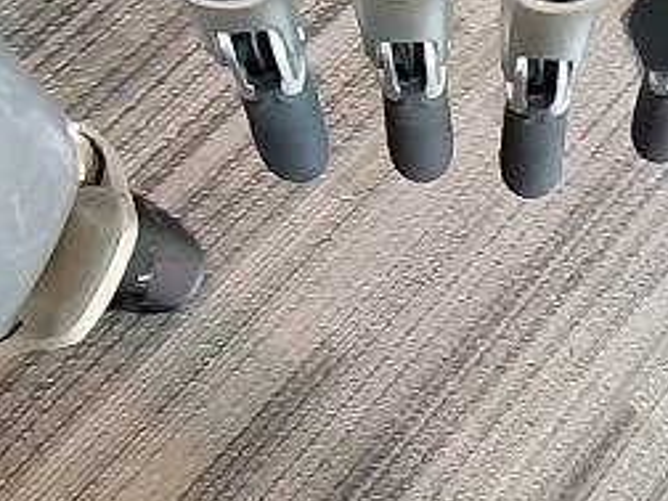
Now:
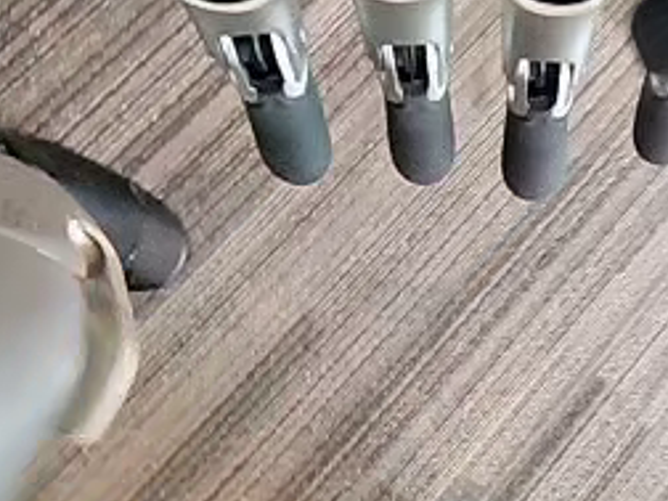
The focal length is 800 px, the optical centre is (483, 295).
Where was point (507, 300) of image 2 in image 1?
[534, 325]
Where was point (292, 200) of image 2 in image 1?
[313, 219]
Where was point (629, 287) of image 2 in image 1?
[659, 313]
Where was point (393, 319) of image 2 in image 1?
[416, 344]
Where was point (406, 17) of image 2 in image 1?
on the gripper
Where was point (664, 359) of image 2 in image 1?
out of view
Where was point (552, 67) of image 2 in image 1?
on the gripper
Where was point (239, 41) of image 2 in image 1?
on the gripper
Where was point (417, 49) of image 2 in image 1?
on the gripper
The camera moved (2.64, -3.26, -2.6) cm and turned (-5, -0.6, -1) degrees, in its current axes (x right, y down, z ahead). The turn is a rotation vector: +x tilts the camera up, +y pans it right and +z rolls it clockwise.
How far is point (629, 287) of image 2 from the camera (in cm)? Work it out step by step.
Match in image 1: (659, 313)
Lens distortion: small
Without the rotation = (659, 313) rotated by (5, 0.6, 1) degrees = (668, 246)
Shift in y = 246 - 287 = -41 px
Pixels from centre = 246 - 295 = -49 px
Depth = (focal length * move down - pixels from centre * move ahead) / shift = (800 * (-3.26) - (-49) * (-2.6)) / (-41) = (-2608 - 127.4) / (-41) = -2735.4 / (-41) = 66.7 cm
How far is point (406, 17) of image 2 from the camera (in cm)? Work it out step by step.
Match in image 1: it moves with the camera, so can't triangulate
Depth by eye: about 14.6 cm
